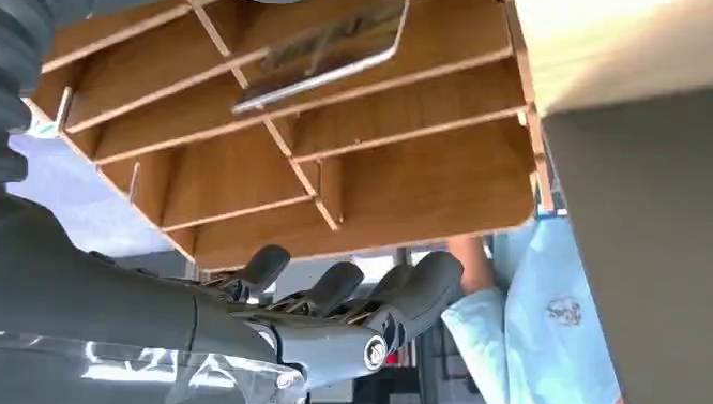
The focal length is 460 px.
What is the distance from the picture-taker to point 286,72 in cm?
14.8

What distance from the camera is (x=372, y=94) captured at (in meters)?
0.203

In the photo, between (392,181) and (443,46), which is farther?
(392,181)

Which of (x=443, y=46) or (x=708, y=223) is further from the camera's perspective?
(x=708, y=223)

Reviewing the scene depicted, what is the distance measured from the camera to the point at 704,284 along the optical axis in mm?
240

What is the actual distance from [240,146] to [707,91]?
1.129 feet

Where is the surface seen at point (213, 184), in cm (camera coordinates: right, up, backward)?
(-8.0, 1.0, -25.6)

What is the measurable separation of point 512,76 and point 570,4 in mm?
143

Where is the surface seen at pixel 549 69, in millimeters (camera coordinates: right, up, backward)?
(138, 95, -335)

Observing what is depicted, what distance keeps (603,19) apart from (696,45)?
0.077 metres

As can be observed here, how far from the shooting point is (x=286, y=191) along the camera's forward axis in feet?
0.772

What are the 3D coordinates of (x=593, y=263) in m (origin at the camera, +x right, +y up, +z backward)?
(0.135, -0.035, -0.269)

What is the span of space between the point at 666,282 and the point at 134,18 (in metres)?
0.280

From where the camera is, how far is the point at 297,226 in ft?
0.869

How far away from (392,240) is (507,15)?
0.394ft

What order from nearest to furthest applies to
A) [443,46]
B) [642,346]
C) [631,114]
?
[443,46], [642,346], [631,114]

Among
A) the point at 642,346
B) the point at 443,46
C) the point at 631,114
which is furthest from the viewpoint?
the point at 631,114

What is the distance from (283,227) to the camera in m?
0.269

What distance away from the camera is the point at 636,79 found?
0.345 m

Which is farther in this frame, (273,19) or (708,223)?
(708,223)

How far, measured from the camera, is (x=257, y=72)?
18.2 centimetres

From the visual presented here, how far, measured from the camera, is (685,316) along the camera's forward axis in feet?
0.756

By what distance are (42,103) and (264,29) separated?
0.116 meters
